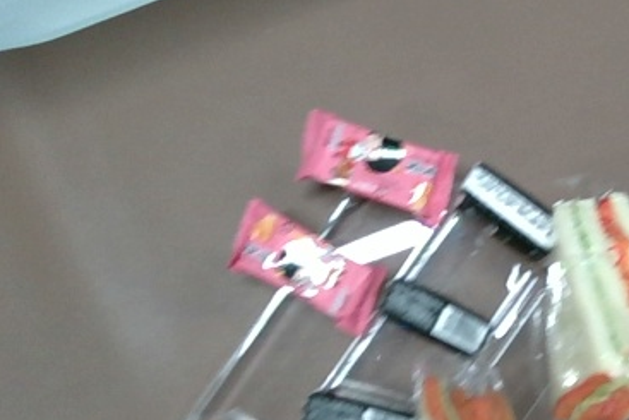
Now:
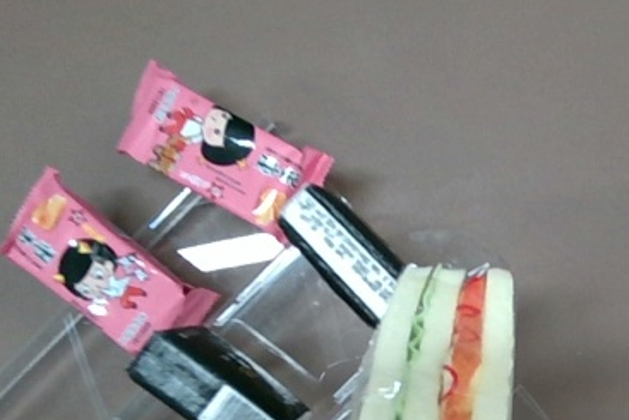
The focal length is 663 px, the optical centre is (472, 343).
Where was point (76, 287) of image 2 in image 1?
[293, 277]
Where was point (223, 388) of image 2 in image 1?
[446, 307]
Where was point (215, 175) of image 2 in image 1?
[379, 180]
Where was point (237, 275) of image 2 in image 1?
[387, 261]
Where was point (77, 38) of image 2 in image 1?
[235, 107]
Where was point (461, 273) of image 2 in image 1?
[592, 199]
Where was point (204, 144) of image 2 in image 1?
[367, 160]
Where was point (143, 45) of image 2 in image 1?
[284, 103]
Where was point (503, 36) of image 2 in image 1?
[545, 51]
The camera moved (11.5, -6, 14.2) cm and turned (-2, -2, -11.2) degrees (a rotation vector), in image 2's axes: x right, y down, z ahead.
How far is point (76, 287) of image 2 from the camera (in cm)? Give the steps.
In image 1: (293, 277)
Lens distortion: small
Without the rotation = (293, 277) rotated by (2, 2, 11.2) degrees = (335, 223)
Shift in x = 335 − 76 = 259 px
Pixels from centre = 335 − 472 = -137 px
Depth = (focal length × move right − pixels from centre × move ahead) / shift = (663 × 11.5 − (-137) × 14.2) / 259 = (7624.5 − (-1945.4)) / 259 = 9569.9 / 259 = 36.9 cm
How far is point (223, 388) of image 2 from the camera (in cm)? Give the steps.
In image 1: (446, 307)
Lens distortion: small
Without the rotation = (446, 307) rotated by (2, 2, 11.2) degrees = (479, 282)
Shift in x = 479 − 223 = 256 px
Pixels from centre = 479 − 472 = 7 px
Depth = (focal length × move right − pixels from centre × move ahead) / shift = (663 × 11.5 − 7 × 14.2) / 256 = (7624.5 − 99.4) / 256 = 7525.1 / 256 = 29.4 cm
